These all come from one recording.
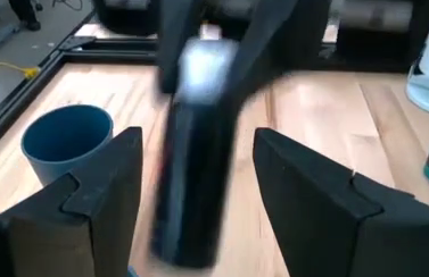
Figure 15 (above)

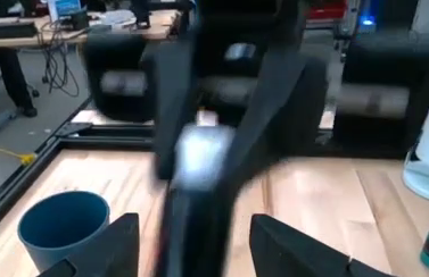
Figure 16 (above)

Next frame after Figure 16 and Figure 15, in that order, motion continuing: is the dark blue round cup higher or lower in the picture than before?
higher
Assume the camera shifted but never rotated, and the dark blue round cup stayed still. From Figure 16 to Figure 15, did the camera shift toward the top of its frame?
no
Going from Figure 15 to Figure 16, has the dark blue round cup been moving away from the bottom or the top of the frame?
the top
